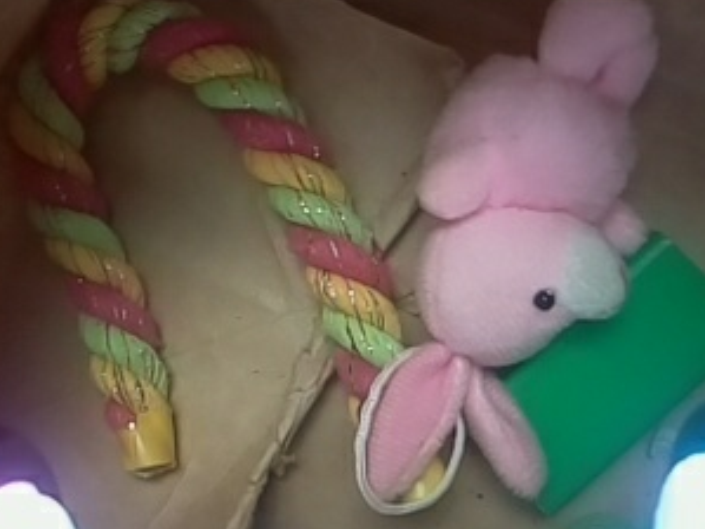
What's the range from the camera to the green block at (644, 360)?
Maybe 15.0 cm.
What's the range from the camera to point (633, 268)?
Maybe 15.0 cm.
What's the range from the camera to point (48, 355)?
Maybe 19.7 cm.
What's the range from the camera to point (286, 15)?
Maybe 19.0 cm.
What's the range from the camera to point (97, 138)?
Maybe 19.9 cm.
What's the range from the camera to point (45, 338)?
Maybe 19.7 cm.
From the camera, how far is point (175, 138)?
That's 19.8 cm.
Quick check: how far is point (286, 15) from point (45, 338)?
Straight line: 10.2 cm.
